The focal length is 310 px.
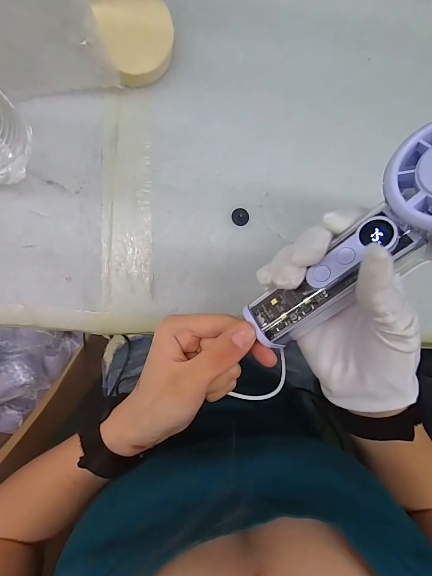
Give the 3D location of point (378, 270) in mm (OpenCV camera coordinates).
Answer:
(73, -8, 139)

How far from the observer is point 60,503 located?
0.225 m

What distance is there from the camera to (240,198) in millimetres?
271

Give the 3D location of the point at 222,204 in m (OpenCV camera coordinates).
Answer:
(0.006, -0.073, 0.269)

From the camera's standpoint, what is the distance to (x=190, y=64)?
25.7 centimetres

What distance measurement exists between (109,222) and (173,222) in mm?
53

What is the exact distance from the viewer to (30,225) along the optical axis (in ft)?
0.820

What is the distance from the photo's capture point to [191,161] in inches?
10.42

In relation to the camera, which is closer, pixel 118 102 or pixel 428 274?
pixel 118 102

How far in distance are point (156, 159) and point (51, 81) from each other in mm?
91

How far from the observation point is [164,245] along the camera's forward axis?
26.4 centimetres

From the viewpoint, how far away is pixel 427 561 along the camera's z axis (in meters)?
0.176

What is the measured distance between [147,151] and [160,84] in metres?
0.056

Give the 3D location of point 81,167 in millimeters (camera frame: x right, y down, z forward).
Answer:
(-110, -99, 254)

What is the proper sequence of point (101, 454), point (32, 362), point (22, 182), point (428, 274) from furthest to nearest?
point (32, 362), point (428, 274), point (22, 182), point (101, 454)

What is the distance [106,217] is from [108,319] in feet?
0.281

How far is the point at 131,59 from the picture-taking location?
0.768ft

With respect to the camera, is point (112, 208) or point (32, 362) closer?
point (112, 208)

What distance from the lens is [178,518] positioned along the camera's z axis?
7.26 inches

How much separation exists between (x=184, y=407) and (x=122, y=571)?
0.266 feet

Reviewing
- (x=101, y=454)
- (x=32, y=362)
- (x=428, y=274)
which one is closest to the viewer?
(x=101, y=454)

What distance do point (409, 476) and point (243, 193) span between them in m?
0.265
